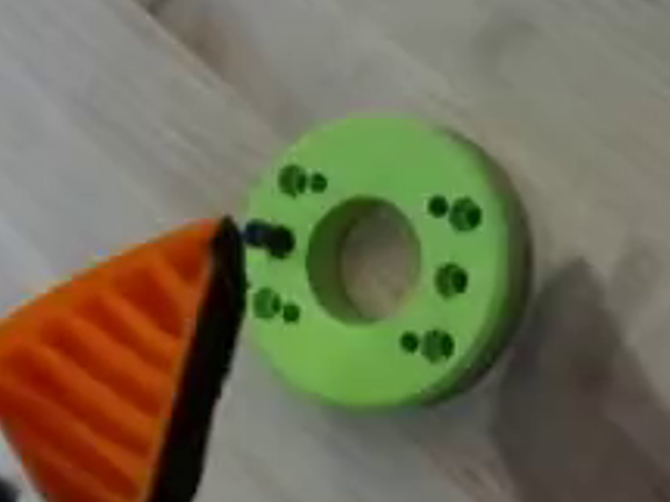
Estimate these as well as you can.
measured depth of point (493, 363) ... 13 inches
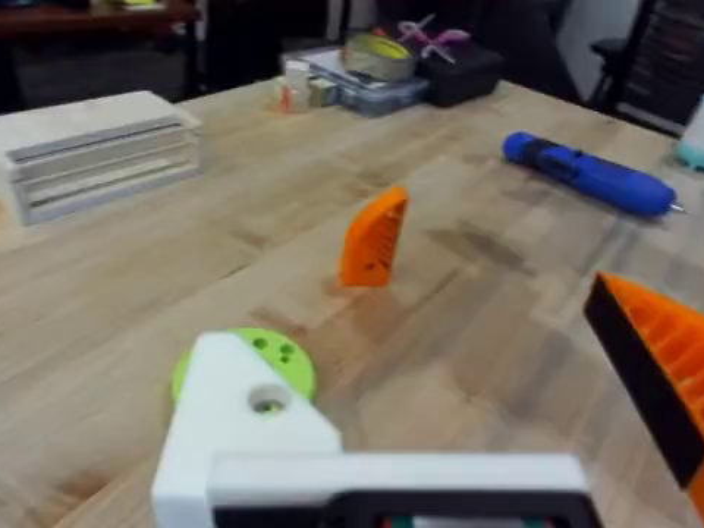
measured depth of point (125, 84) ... 117 inches
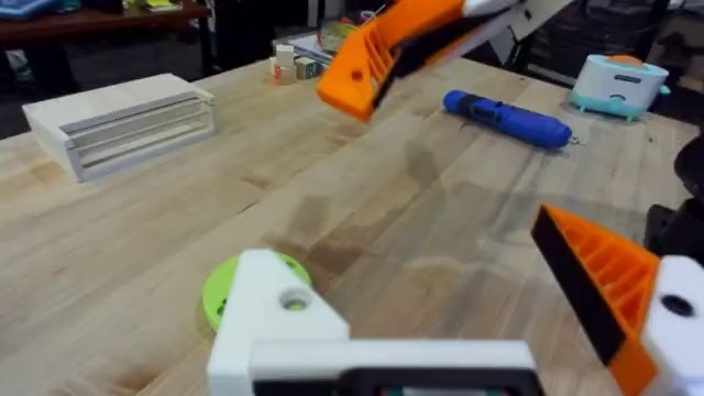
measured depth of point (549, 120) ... 24 inches
